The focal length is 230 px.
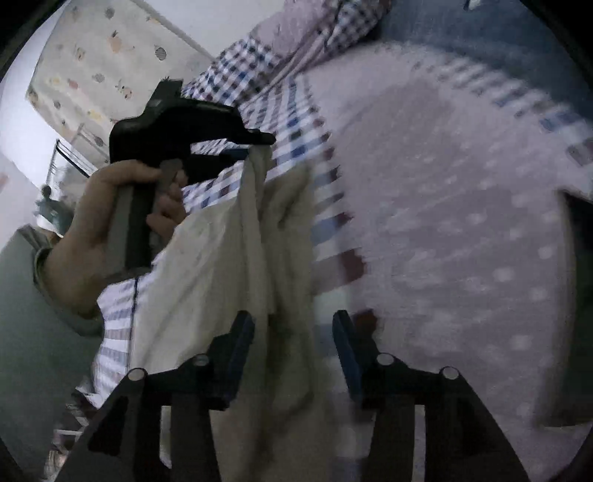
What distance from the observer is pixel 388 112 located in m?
0.254

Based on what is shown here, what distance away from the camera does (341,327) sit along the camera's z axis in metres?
0.108

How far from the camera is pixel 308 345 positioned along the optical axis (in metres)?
0.153

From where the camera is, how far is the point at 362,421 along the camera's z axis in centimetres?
10.7

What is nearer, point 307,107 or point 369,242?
point 369,242

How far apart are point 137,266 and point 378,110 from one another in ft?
1.162

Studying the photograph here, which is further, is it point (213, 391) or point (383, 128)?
point (383, 128)

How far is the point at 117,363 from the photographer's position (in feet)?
1.151

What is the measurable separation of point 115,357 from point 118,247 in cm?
42.1

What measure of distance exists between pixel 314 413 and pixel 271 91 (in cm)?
82.1

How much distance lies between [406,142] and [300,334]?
8.84 inches

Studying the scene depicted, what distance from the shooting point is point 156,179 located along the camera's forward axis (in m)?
0.163

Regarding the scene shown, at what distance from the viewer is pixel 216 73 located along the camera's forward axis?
22.87 inches

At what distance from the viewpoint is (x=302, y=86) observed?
49.9 cm

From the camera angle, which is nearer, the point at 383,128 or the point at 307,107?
the point at 383,128

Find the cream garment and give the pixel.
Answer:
(237,260)

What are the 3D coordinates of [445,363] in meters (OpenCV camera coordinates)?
(0.087, 0.060, 0.098)

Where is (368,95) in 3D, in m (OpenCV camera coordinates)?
(0.130, -0.276, 0.303)
